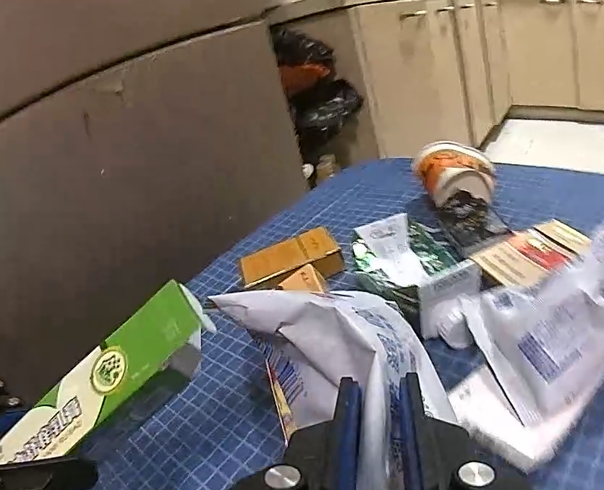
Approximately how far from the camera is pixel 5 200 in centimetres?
42.7

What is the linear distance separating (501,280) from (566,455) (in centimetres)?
13.0

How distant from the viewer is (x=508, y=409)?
0.196 meters

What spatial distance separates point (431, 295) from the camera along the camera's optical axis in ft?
0.848

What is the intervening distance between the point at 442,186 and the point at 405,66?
962mm

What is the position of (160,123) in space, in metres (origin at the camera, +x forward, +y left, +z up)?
(0.566, 0.196, 0.164)

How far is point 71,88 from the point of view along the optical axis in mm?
463

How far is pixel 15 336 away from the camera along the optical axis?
0.454 meters

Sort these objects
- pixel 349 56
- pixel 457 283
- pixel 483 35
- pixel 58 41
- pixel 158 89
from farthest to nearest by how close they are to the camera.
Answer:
pixel 483 35 → pixel 349 56 → pixel 158 89 → pixel 58 41 → pixel 457 283

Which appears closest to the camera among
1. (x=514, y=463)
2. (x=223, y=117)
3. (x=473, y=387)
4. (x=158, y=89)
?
(x=514, y=463)

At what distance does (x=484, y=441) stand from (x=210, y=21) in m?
0.637

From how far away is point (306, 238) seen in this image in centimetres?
40.5

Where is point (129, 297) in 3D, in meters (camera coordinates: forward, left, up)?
(0.571, 0.237, -0.066)

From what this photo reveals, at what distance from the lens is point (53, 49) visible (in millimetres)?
434

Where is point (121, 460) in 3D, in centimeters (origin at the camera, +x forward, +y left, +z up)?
(26.7, 13.4, -14.5)

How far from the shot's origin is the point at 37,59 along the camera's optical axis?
0.422 m

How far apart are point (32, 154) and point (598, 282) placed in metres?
0.552

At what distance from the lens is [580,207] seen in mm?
363

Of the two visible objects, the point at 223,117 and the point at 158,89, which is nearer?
the point at 158,89

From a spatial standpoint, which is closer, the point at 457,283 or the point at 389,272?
the point at 457,283

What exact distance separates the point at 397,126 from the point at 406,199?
0.809 m

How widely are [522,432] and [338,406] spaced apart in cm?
13.2

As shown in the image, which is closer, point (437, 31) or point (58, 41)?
point (58, 41)
